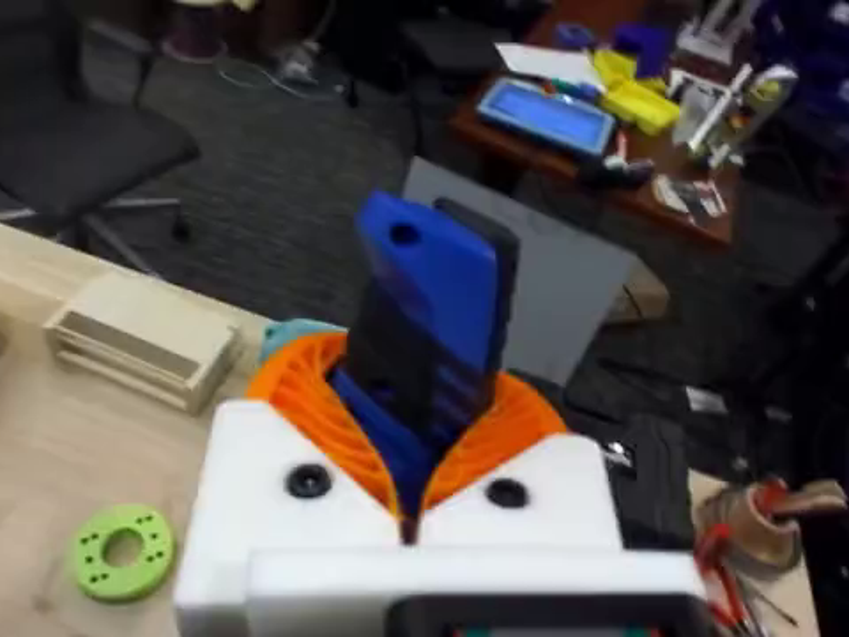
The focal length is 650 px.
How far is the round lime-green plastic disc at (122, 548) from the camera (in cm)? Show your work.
Actual size ≈ 8.8 cm
Edge pixels: (122, 505), (122, 600)
Size in pixels = 600 - 505 = 95 px
Distance from the camera = focal length * actual size / size in pixels = 650 * 8.8 / 95 = 60.2 cm
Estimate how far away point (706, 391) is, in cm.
225.0
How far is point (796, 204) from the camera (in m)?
3.388
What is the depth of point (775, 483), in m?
0.749
